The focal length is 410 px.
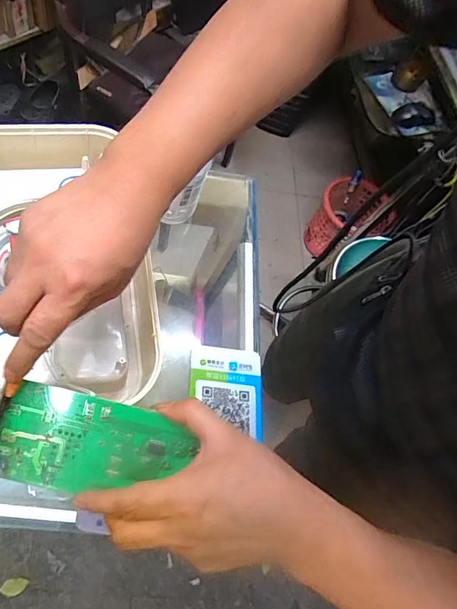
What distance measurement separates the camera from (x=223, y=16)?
31.4 centimetres

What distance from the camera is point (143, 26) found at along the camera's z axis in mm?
1458

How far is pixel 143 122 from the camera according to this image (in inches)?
11.18

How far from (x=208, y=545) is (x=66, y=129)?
1.487 feet

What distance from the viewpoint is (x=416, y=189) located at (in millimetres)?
1291

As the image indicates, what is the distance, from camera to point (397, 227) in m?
1.400

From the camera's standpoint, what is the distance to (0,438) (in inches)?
11.56

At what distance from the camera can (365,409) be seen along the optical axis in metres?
0.480

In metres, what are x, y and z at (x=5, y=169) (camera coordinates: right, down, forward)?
(-0.286, -0.173, 0.465)

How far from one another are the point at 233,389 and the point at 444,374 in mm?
226

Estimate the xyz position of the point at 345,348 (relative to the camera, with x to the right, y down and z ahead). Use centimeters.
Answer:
(12.7, 4.9, 52.5)

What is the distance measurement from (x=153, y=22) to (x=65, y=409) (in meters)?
1.671

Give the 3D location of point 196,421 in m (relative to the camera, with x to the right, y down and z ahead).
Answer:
(-0.030, 0.090, 0.327)

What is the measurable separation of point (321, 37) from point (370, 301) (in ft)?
1.010

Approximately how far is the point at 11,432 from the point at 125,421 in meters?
0.089

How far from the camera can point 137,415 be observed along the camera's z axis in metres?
0.329

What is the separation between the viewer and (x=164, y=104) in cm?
28.6

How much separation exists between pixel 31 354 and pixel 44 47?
4.902ft
